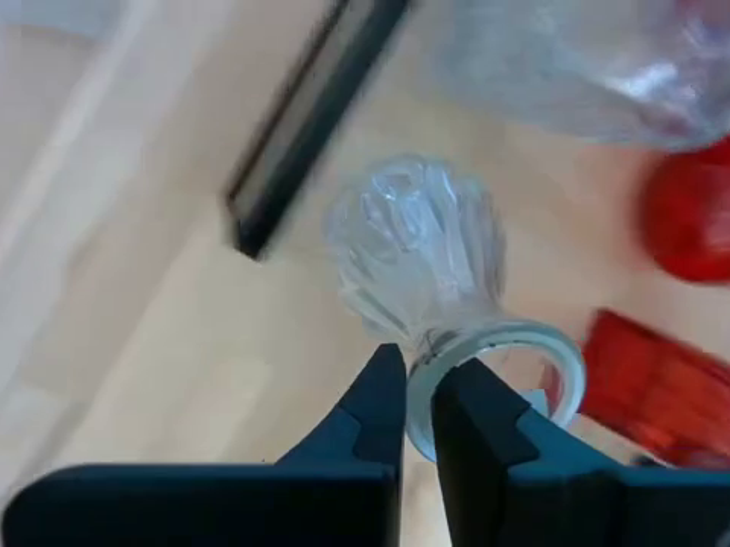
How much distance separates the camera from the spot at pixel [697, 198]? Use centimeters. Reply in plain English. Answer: Measured from the camera, the spot at pixel [697, 198] is 20.0 cm away.
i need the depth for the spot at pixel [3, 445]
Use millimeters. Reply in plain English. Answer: The spot at pixel [3, 445] sits 310 mm from the camera.
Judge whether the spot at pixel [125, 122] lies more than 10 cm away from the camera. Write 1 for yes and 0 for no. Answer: 1
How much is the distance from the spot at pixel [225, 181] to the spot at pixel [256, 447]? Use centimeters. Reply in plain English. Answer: Measured point to point, the spot at pixel [225, 181] and the spot at pixel [256, 447] are 19.2 cm apart.
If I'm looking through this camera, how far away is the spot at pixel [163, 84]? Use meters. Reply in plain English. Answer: From the viewpoint of this photo, the spot at pixel [163, 84] is 0.294 m away.
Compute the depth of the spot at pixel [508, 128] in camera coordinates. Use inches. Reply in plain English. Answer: The camera sees the spot at pixel [508, 128] at a depth of 8.1 in.
